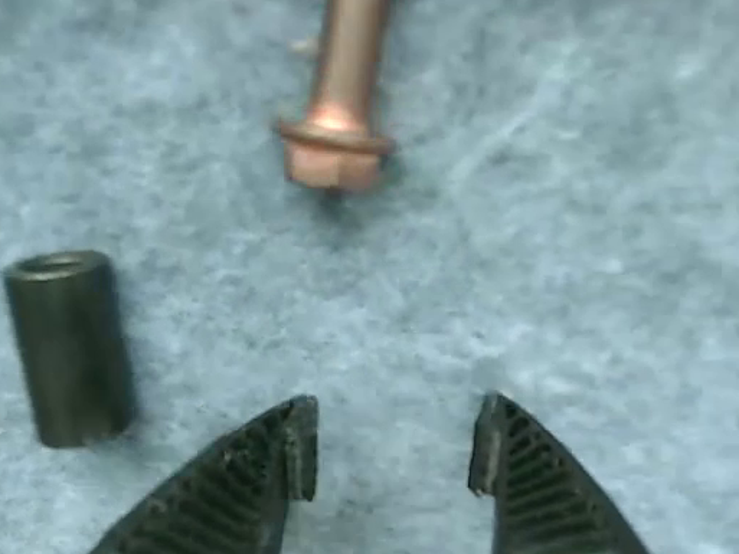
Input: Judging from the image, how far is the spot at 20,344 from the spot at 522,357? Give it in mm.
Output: 90
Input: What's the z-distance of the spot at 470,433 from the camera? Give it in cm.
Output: 12
